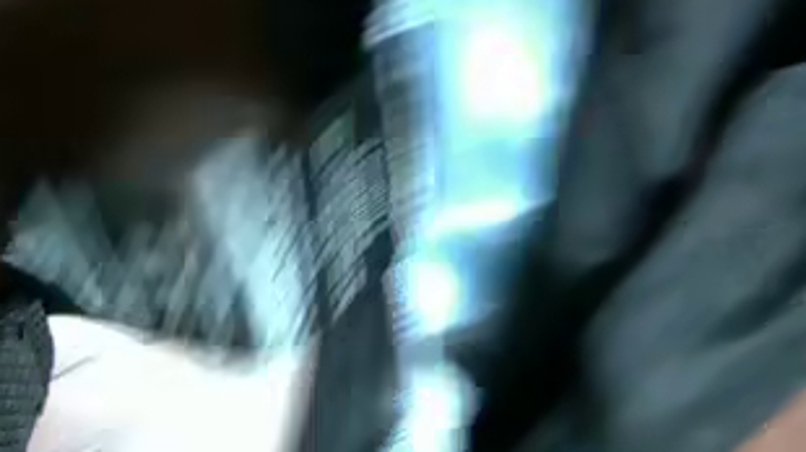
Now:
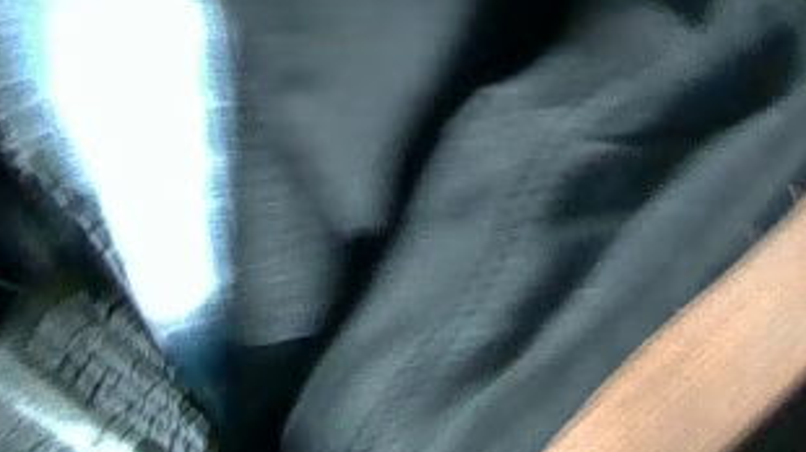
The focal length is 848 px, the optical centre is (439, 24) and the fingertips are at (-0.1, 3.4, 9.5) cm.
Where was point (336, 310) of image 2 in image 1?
[636, 243]
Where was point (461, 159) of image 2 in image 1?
[756, 128]
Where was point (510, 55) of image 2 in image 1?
out of view
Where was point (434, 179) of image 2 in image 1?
[732, 142]
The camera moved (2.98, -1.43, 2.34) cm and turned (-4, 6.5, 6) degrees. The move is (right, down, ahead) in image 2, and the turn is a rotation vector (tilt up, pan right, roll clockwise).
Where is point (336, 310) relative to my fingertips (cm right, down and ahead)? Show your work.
Match in image 1: (636, 243)
Lens distortion: small
Without the rotation = (636, 243) rotated by (4, -6.5, -6) degrees = (553, 161)
Disparity in x = 553 − 336 = 217 px
Pixels from centre = 553 − 439 = 114 px
Depth = (focal length × move right − pixels from centre × move ahead) / disparity = (848 × 2.98 − 114 × 2.34) / 217 = (2527.04 − 266.76) / 217 = 2260.28 / 217 = 10.4 cm
Right of the camera = (x − centre x) × depth / focal length = (336 − 439) × 10.4 / 848 = -1.3 cm
Down from the camera = (y − centre y) × depth / focal length = (310 − 24) × 10.4 / 848 = 3.5 cm
From the fingertips = (right, down, depth) − fingertips = (-1.3, 3.5, 10.4) − (-0.1, 3.4, 9.5) = (-1.2, 0.1, 0.9) cm
Between the fingers? maybe
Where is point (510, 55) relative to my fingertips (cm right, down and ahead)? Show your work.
Match in image 1: out of view, so can't triangulate
Depth ≈ 11.6 cm
Right of the camera = (x − centre x) × depth / focal length = (510 − 439) × 11.6 / 848 = 1.0 cm
Down from the camera = (y − centre y) × depth / focal length = (55 − 24) × 11.6 / 848 = 0.4 cm
From the fingertips = (right, down, depth) − fingertips = (1.0, 0.4, 11.6) − (-0.1, 3.4, 9.5) = (1.1, -3.0, 2.1) cm
Between the fingers? no
